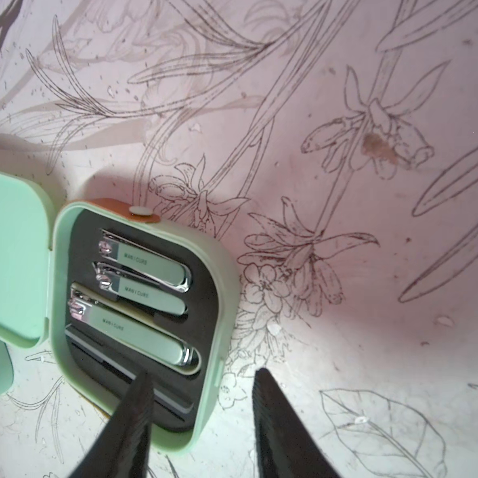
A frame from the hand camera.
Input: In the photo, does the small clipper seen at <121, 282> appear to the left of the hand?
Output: Yes
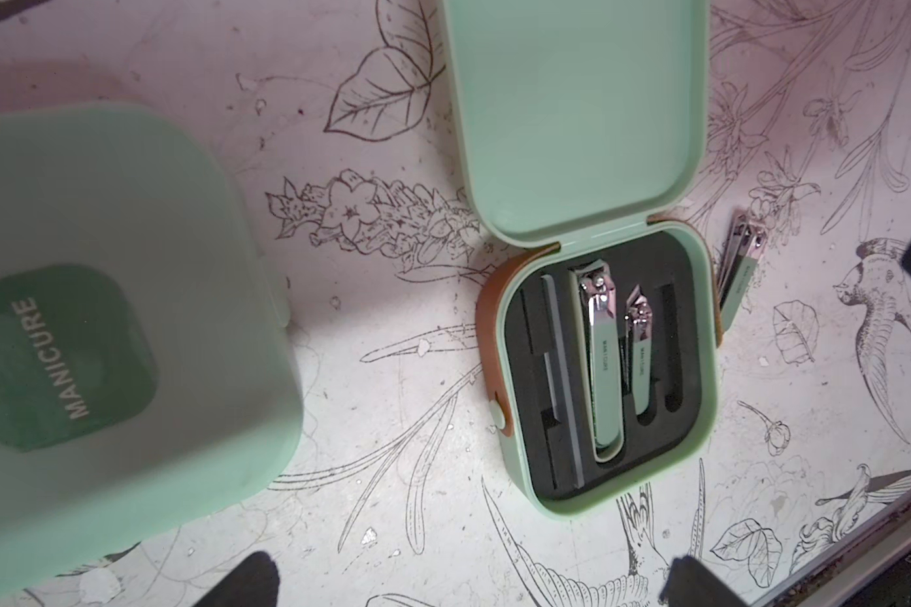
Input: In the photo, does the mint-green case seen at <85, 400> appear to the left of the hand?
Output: Yes
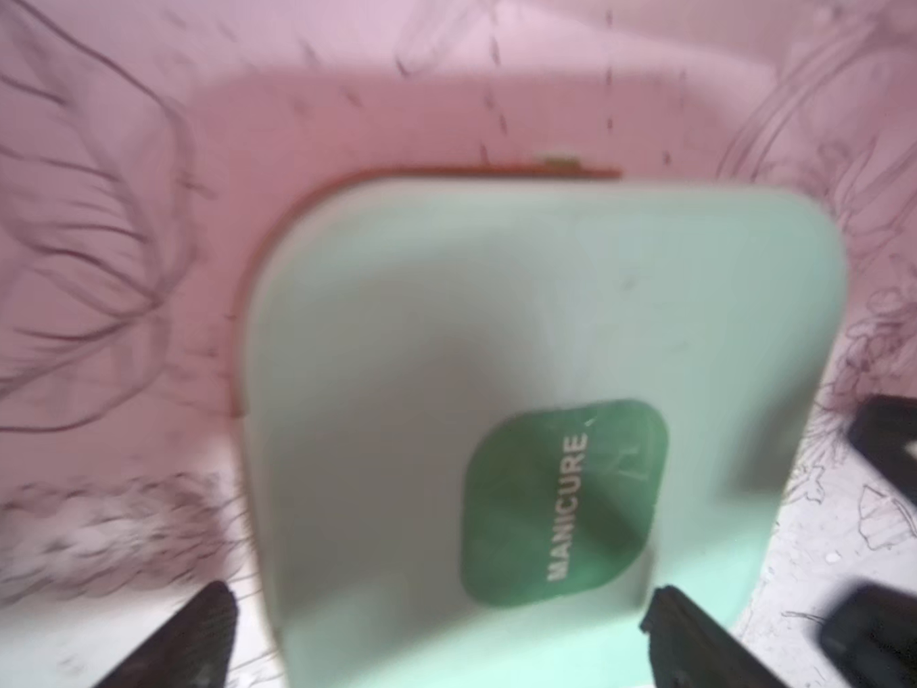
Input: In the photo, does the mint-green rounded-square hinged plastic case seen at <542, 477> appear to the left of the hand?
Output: No
